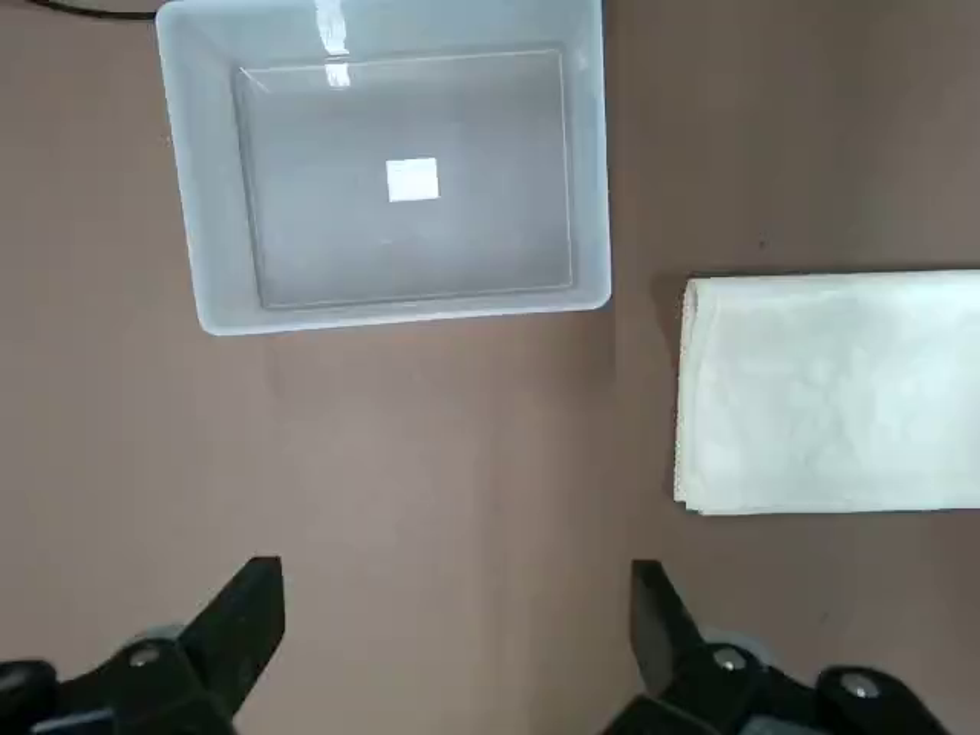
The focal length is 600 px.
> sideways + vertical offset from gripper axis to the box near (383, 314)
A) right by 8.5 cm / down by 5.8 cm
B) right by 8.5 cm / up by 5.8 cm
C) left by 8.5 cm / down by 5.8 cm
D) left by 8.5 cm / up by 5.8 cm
D
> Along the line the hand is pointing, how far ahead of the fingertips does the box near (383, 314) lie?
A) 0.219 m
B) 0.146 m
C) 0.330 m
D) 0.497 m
C
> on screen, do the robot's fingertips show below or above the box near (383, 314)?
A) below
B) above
A
